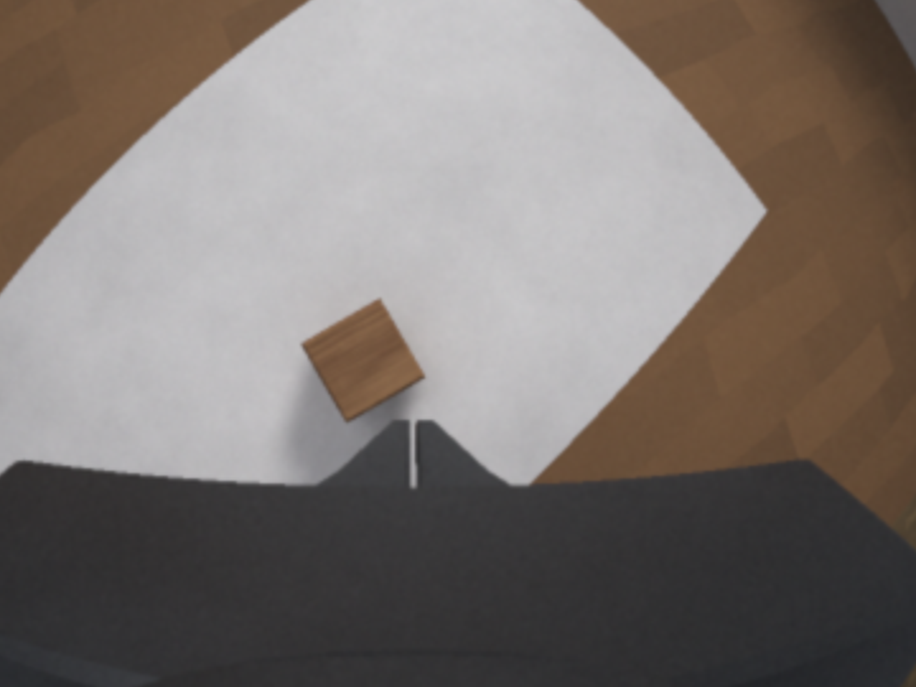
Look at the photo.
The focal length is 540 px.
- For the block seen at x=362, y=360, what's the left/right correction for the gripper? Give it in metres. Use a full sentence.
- In the left-right direction, the block seen at x=362, y=360 is displaced from the claw by 0.019 m left.
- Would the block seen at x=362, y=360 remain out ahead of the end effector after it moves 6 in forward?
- no
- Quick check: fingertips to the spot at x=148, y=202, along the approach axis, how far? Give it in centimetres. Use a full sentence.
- Along the tool axis, the spot at x=148, y=202 sits beyond the tool tip by 11.4 cm.
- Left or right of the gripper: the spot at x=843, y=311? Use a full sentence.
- The spot at x=843, y=311 is positioned to the gripper's right.
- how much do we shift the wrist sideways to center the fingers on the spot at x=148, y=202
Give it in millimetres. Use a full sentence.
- The off-center distance of the spot at x=148, y=202 from the gripper centerline is 124 mm left.
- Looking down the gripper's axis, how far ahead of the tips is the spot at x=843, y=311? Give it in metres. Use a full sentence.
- Along where the gripper points, the separation between its tips and the spot at x=843, y=311 is 0.126 m.
